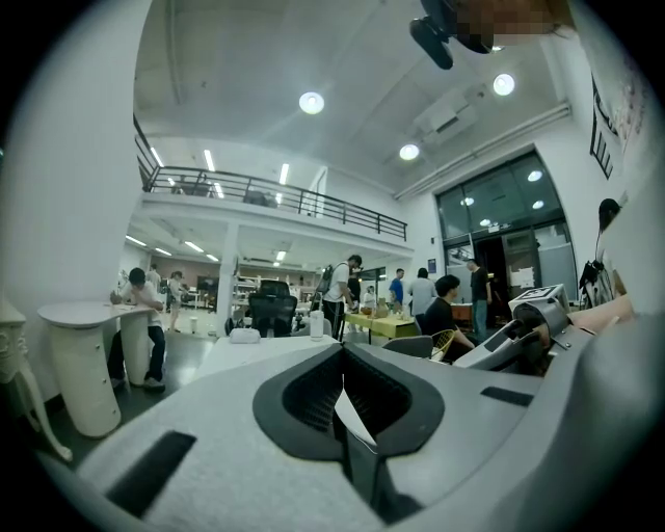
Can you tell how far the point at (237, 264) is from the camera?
Roughly 3.08 metres.
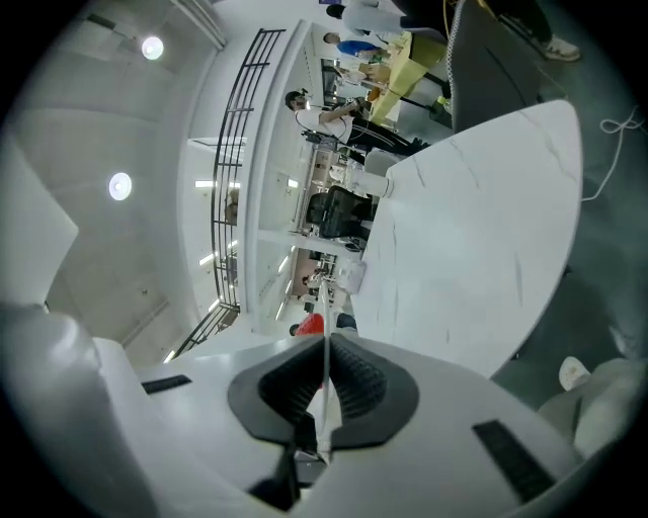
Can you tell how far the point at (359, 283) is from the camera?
Roughly 0.75 metres.
